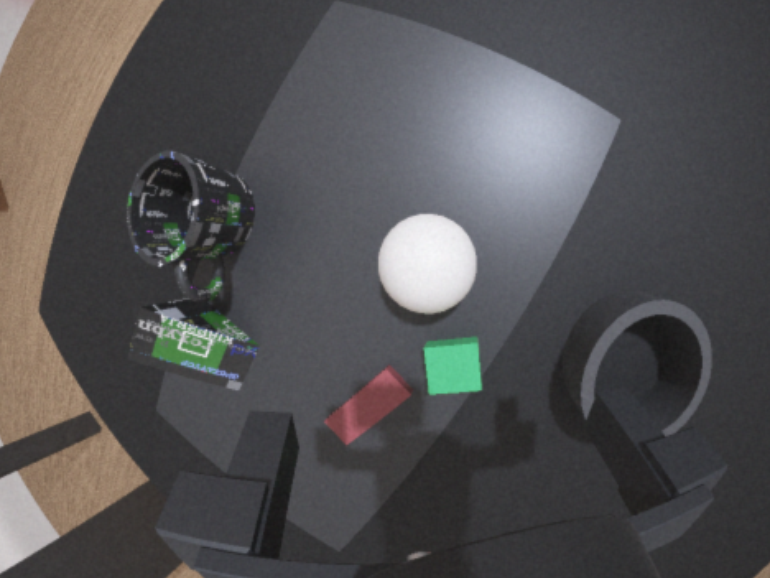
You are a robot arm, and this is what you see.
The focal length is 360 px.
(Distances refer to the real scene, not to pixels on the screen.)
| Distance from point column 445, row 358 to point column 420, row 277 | 67 mm |
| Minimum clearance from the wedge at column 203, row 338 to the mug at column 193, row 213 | 22 mm |
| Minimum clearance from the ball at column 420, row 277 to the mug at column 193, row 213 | 109 mm |
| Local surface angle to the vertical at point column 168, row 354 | 46° |
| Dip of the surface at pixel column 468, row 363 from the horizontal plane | 0° |
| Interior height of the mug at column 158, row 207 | 67 mm |
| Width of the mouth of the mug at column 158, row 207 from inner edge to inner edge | 68 mm |
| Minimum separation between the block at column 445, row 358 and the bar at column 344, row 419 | 14 mm |
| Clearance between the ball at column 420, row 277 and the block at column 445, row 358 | 25 mm |
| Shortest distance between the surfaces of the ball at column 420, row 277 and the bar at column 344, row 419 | 51 mm |
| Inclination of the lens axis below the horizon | 75° |
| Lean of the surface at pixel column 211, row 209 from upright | 3° |
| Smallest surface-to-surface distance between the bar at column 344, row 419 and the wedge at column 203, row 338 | 76 mm |
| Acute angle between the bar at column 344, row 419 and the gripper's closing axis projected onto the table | 44° |
